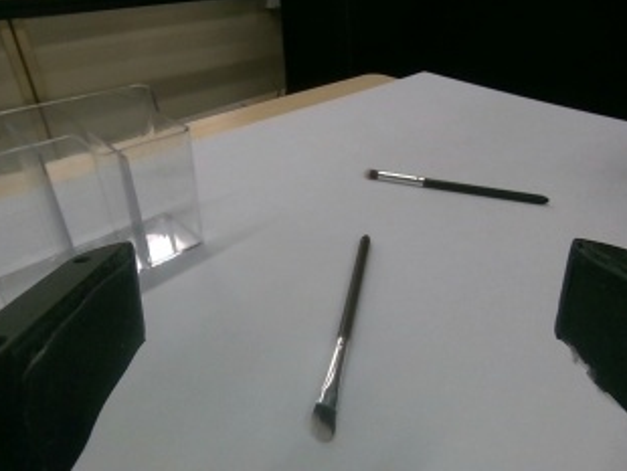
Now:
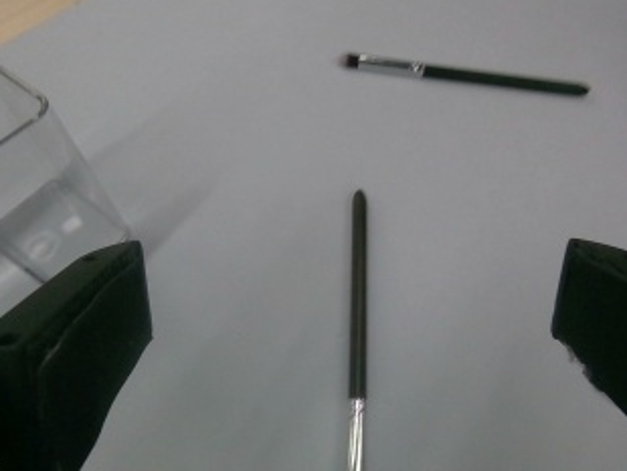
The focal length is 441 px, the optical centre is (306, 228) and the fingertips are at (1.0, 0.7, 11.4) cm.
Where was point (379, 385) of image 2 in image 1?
[362, 342]
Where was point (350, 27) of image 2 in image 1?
[376, 159]
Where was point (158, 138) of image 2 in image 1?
[236, 201]
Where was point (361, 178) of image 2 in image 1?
[368, 231]
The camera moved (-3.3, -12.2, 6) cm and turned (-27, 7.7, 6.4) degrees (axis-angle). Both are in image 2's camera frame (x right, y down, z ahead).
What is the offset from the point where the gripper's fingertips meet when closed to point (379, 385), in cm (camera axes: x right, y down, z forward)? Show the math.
Same point in image 1: (362, 342)
Lens distortion: small
With the camera's turn undone = (362, 342) rotated by (27, -7.7, -6.4) degrees = (302, 127)
Shift in y = 127 − 385 = -258 px
Pixels from centre = 127 − 228 = -101 px
Depth = (focal length × move down − pixels from centre × move ahead) / shift = (441 × (-12.2) − (-101) × 6) / (-258) = (-5380.2 − (-606)) / (-258) = -4774.2 / (-258) = 18.5 cm
Right of the camera = (x − centre x) × depth / focal length = (379 − 306) × 18.5 / 441 = 3.1 cm
Down from the camera = (y − centre y) × depth / focal length = (385 − 228) × 18.5 / 441 = 6.6 cm
Offset = (right, down, depth) − fingertips = (3.1, 6.6, 18.5) − (1.0, 0.7, 11.4) = (2.1, 5.9, 7.1) cm
If I closed now, would that point be between the fingertips? no
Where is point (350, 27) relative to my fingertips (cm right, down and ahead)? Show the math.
Same point in image 1: (376, 159)
Lens distortion: small
With the camera's turn undone = (376, 159) rotated by (27, -7.7, -6.4) degrees = (301, -94)
Shift in y = -94 − 27 = -121 px
Pixels from centre = -94 − 228 = -322 px
Depth = (focal length × move down − pixels from centre × move ahead) / shift = (441 × (-12.2) − (-322) × 6) / (-121) = (-5380.2 − (-1932)) / (-121) = -3448.2 / (-121) = 28.5 cm
Right of the camera = (x − centre x) × depth / focal length = (350 − 306) × 28.5 / 441 = 2.8 cm
Down from the camera = (y − centre y) × depth / focal length = (27 − 228) × 28.5 / 441 = -13.0 cm
Offset = (right, down, depth) − fingertips = (2.8, -13.0, 28.5) − (1.0, 0.7, 11.4) = (1.8, -13.7, 17.1) cm
If I closed now, would that point be between the fingertips? no
